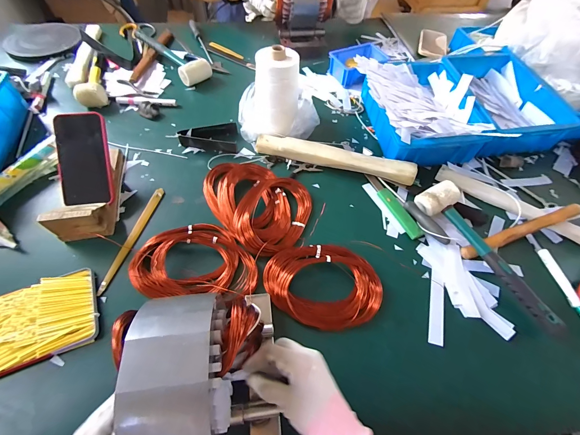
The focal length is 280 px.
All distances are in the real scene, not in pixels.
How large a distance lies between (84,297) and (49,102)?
554 mm

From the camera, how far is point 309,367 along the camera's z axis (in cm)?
30.0

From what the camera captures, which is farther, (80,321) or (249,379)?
(80,321)

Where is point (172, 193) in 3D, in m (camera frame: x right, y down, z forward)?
(-0.233, -0.047, 0.556)

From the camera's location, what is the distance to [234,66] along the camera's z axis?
805mm

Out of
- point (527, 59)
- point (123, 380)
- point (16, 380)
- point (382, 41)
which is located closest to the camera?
point (123, 380)

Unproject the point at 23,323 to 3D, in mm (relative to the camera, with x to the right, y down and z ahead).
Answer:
(-373, 148, 391)

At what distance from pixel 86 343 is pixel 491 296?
63.4 cm

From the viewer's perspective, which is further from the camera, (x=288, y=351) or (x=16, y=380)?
(x=16, y=380)

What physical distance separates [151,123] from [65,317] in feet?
1.483

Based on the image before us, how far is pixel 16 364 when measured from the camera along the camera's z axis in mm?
367

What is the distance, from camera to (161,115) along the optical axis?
66.4cm

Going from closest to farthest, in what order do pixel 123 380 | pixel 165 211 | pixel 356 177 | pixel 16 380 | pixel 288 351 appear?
pixel 123 380 → pixel 288 351 → pixel 16 380 → pixel 165 211 → pixel 356 177

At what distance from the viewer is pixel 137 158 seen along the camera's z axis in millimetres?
594

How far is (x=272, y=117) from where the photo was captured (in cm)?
60.3

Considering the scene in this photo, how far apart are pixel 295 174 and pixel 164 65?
1.757 feet

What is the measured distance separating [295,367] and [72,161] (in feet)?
1.636

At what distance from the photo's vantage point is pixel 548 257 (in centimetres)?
50.0

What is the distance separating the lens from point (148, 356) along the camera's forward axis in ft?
0.772

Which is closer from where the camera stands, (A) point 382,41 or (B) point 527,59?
(B) point 527,59

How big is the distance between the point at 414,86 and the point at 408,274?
0.441 meters

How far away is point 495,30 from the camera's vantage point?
807 millimetres

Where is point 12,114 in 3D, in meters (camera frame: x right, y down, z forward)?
(-0.598, -0.222, 0.600)
